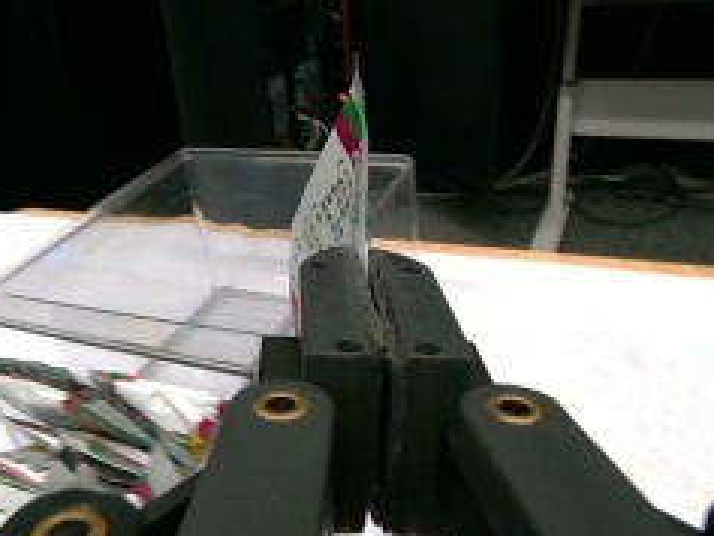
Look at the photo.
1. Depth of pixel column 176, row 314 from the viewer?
0.428 meters.
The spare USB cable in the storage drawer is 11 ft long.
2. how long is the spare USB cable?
The spare USB cable is 11 ft long.
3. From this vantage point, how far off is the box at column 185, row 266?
0.430 meters.
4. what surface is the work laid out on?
a white tabletop
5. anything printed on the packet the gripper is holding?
Yes, it has rows of small dark print on a white background, with red and green near the top.
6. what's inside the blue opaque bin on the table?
The bin on the table is clear plastic, not blue and opaque, and it looks empty.
